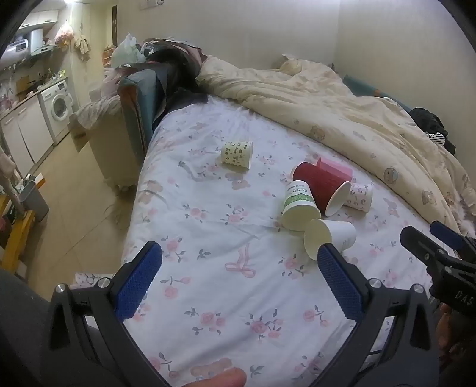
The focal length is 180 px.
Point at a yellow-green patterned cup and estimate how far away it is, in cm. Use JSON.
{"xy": [237, 153], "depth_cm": 41.9}
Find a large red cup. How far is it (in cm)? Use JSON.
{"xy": [324, 182], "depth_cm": 34.3}
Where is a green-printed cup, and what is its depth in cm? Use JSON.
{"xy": [299, 205], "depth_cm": 30.0}
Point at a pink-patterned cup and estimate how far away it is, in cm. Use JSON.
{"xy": [360, 194], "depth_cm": 34.8}
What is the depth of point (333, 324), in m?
0.191
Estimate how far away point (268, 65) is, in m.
1.354
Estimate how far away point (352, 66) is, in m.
1.135
